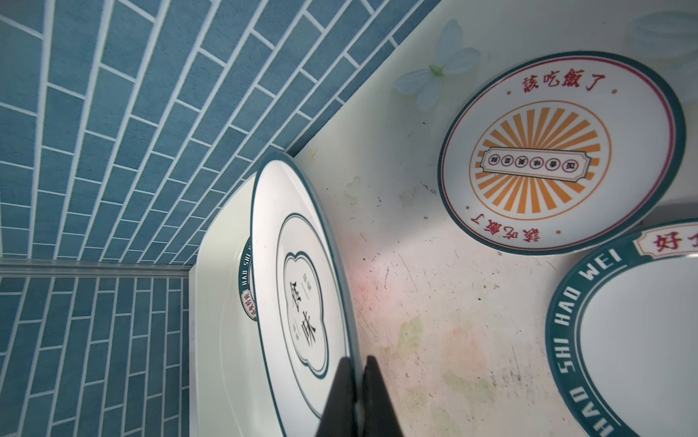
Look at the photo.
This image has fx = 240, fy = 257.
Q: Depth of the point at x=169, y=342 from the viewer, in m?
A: around 0.758 m
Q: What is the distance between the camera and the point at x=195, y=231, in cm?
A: around 70.3 cm
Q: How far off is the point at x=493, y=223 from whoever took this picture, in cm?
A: around 25.8 cm
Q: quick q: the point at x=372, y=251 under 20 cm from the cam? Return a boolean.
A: false
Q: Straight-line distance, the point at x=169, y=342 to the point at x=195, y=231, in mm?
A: around 348 mm
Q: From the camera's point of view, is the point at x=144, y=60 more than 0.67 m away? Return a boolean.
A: false
